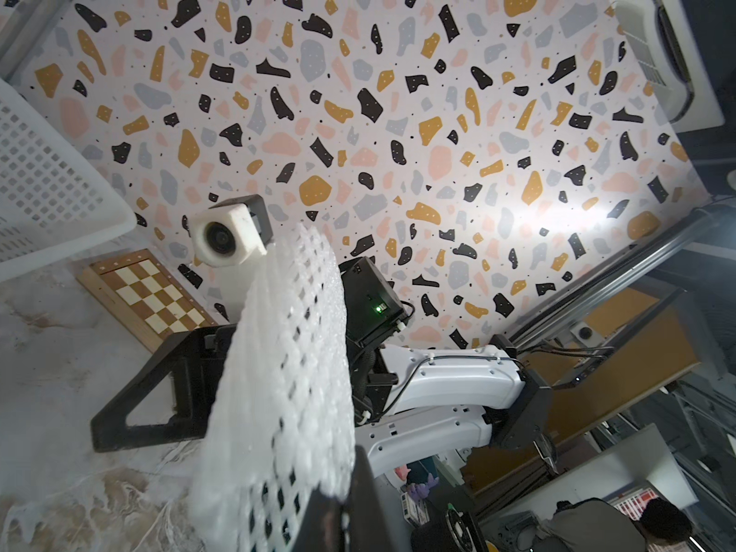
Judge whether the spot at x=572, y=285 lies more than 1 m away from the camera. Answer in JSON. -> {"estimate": false}
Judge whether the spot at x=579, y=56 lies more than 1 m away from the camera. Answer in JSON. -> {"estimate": false}
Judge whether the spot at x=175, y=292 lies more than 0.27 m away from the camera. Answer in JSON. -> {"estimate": true}
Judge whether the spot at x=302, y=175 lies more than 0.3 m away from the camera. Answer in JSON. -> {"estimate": true}
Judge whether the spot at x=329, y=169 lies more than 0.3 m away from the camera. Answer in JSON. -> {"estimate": true}
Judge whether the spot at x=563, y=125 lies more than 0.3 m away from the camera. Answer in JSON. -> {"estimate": true}
